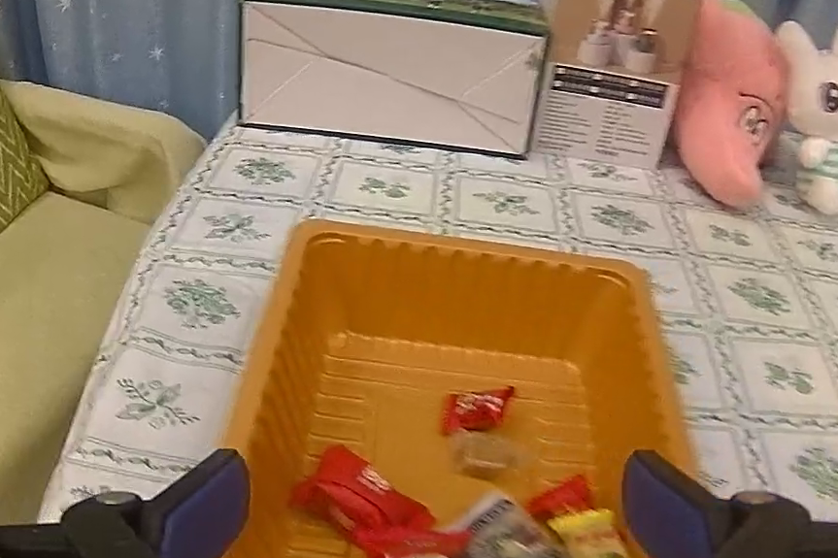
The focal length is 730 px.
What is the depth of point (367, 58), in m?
0.615
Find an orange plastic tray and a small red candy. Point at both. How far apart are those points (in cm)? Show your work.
Orange plastic tray: at (378, 322), depth ≈ 44.9 cm
Small red candy: at (469, 410), depth ≈ 39.4 cm
Offset across the image ≈ 7.1 cm
Depth offset = 44.9 - 39.4 = 5.5 cm
Total distance = √(offset across the image² + depth offset²) = √(7.1² + 5.5²) = 9.0 cm
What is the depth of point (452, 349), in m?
0.454
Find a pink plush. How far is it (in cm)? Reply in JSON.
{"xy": [728, 120], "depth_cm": 64.7}
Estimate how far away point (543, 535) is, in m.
0.327
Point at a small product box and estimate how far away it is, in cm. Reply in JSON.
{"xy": [620, 19], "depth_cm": 60.4}
